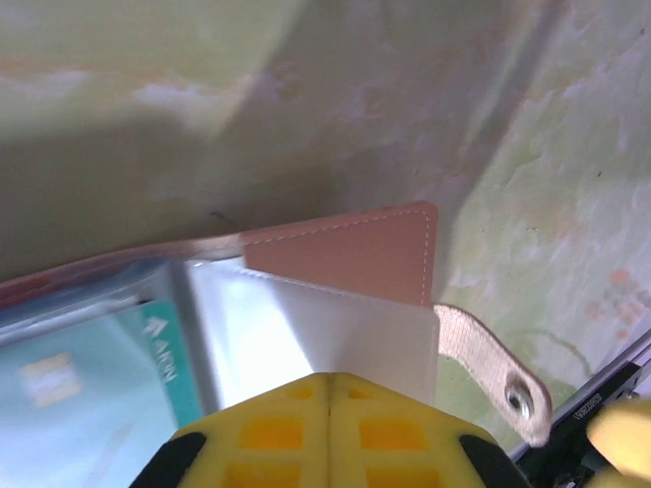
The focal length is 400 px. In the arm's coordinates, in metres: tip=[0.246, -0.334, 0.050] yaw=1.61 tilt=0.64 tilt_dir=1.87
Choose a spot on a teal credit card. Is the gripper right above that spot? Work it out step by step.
Teal credit card: at (98, 390)
Where the gripper would land: (291, 332)
Gap right in the image: about -0.047 m
Gap up in the image: about -0.001 m
Image right, in the arm's axes = (cos(yaw), sin(yaw)) = (cos(1.61), sin(1.61)) = (-0.039, 0.999)
Image up, in the arm's axes = (-sin(yaw), cos(yaw)) = (-0.999, -0.039)
Move = gap right * image right + gap up * image up = -0.047 * (-0.039, 0.999) + (-0.001) * (-0.999, -0.039) = (0.003, -0.047) m
Target = tip + move = (0.246, -0.334) + (0.003, -0.047) = (0.249, -0.381) m
Distance to move = sqrt(0.003^2 + (-0.047)^2) = 0.047 m
Lined up (within 0.02 m)? 0.047 >= 0.02, so no
